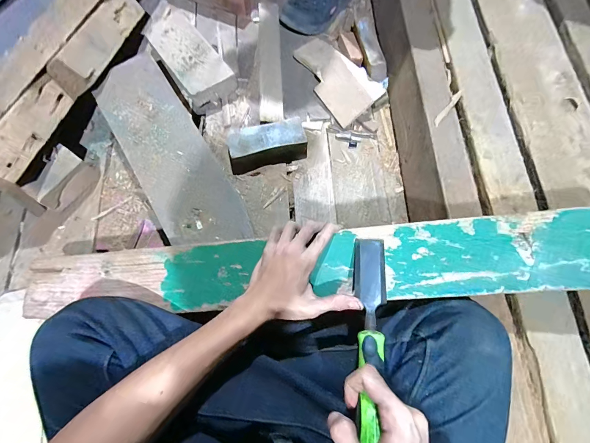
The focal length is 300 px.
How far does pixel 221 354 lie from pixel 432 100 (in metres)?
0.55

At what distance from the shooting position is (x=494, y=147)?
52.3 cm

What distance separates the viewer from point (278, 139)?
63.3 cm

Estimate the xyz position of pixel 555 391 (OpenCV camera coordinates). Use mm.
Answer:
(350, 227, 400)

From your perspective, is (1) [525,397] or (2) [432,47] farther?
(2) [432,47]

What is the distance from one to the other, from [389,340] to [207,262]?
0.27 metres

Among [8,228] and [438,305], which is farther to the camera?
[8,228]

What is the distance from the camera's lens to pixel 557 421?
0.39 meters

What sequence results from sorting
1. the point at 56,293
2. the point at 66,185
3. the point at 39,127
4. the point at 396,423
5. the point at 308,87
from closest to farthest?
the point at 396,423 → the point at 56,293 → the point at 39,127 → the point at 66,185 → the point at 308,87

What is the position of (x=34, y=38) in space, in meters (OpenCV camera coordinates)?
(-0.480, -0.338, 0.551)

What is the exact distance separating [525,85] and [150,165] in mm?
732

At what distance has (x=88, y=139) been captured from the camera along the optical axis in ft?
2.24

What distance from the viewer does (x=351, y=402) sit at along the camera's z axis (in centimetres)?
27.9

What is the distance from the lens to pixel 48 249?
60.0 cm

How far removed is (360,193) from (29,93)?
0.65 metres

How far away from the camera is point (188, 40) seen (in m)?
0.70

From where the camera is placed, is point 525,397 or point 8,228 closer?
point 525,397

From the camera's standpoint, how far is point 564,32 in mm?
643

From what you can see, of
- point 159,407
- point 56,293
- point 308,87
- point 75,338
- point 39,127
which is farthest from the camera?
point 308,87

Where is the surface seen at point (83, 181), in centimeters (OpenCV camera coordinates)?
(-44.8, -8.5, 63.1)

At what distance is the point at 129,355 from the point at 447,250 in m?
0.42

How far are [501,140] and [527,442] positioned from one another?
45.7 centimetres

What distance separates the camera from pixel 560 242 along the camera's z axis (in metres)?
0.37
